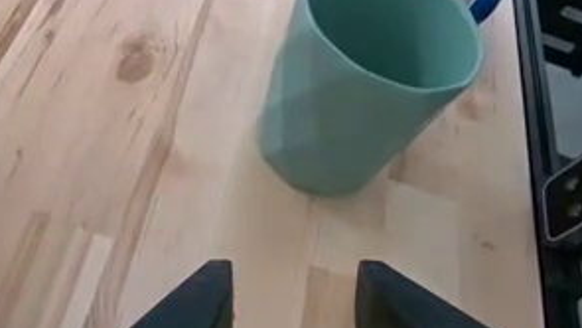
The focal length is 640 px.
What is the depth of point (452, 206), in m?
0.368
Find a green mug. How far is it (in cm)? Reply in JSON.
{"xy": [322, 147], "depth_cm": 30.7}
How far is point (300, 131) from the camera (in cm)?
30.7
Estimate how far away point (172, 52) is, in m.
0.372
